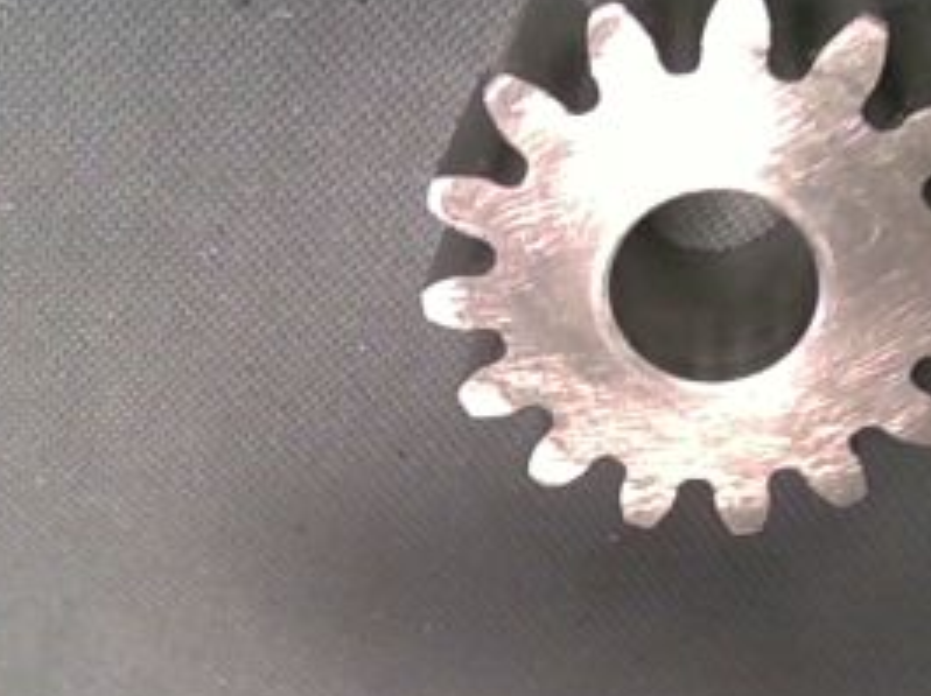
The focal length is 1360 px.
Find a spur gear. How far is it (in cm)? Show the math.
Position in the image: (712, 365)
Edge pixels: (530, 475), (887, 62)
Size in the image = sqrt((887 - 530)^2 + (475 - 62)^2) = 546 px
Actual size: about 4.0 cm
Depth = focal length * actual size / size in the image = 1360 * 4.0 / 546 = 10.0 cm
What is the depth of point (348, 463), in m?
0.136
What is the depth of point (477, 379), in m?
0.102
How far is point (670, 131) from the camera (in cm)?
9.0
